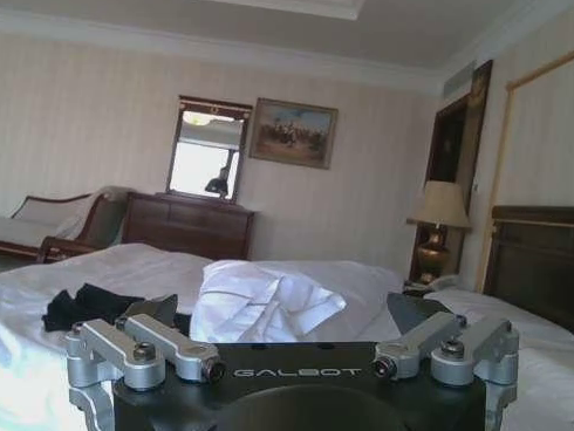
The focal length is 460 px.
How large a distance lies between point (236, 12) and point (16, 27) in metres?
2.337

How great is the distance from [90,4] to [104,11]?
0.159 m

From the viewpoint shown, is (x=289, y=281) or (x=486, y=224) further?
(x=486, y=224)

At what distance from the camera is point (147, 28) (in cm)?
421.4

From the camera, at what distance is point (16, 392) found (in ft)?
2.761

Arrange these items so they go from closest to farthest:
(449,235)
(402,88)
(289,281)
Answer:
(289,281) < (449,235) < (402,88)

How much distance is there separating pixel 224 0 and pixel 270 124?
1.268 m

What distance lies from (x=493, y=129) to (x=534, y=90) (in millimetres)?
470

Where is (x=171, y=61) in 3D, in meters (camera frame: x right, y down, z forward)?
(-1.105, -1.477, 4.308)

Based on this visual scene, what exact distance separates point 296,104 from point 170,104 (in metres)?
1.205

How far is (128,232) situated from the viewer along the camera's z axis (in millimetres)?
3925

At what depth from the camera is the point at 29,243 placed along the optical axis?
362.8cm

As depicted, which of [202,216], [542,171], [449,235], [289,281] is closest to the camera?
[289,281]

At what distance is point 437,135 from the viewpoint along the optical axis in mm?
4221

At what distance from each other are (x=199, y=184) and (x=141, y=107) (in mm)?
938

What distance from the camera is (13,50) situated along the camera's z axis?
4.261 meters

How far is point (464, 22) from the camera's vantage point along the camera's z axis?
3.263m

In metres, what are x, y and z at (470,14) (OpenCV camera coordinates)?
(1.235, -1.358, 3.131)

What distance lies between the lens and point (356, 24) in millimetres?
3509

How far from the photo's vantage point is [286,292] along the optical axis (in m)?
1.064

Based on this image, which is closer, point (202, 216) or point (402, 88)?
point (202, 216)

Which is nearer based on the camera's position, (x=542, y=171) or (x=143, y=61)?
(x=542, y=171)

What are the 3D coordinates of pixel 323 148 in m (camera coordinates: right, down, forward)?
(0.342, -0.636, 4.360)
